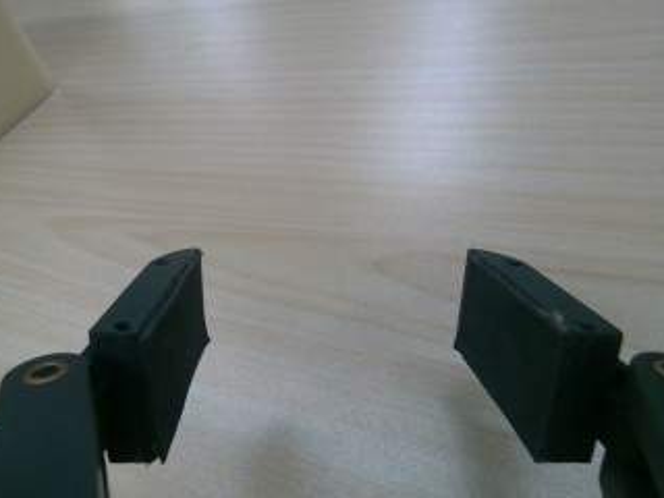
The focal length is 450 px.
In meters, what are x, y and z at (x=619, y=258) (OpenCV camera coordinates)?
(0.084, 0.003, 0.140)

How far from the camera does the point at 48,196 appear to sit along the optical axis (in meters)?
0.206

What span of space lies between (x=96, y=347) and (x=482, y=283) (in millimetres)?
70

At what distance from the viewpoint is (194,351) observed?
89 mm

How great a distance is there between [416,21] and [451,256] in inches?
6.76

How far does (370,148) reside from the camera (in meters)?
0.192

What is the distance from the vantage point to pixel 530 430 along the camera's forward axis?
7.7 cm

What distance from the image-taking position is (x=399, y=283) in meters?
0.145

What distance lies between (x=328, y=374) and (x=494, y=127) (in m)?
0.123

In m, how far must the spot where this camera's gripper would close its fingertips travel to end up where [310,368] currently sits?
0.033

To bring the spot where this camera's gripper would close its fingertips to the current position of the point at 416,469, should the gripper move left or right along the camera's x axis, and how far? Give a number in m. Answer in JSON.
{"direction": "right", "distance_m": 0.021}

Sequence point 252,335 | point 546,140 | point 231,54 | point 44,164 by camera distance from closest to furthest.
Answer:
point 252,335 → point 546,140 → point 44,164 → point 231,54

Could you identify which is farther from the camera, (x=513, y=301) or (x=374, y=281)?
(x=374, y=281)

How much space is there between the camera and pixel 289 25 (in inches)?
11.26

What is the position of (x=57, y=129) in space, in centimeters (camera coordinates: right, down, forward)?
(-16.0, -7.0, 24.8)

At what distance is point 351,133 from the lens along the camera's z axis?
0.201 meters

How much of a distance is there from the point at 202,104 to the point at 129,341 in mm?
203

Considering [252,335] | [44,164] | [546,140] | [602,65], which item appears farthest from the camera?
[44,164]

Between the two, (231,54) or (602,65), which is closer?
(602,65)

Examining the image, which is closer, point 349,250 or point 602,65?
point 349,250

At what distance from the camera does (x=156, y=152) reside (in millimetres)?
217

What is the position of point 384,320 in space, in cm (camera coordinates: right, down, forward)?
(1.5, 2.1, 13.7)

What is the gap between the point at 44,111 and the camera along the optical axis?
0.267m

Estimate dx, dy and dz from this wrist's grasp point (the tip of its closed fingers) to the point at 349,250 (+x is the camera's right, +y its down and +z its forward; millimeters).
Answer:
(7, -6, 45)

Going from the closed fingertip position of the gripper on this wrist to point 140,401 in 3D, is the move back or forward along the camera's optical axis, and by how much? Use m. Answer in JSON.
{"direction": "back", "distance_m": 0.047}

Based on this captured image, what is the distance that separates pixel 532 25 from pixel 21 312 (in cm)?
26.8

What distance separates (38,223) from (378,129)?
15.9cm
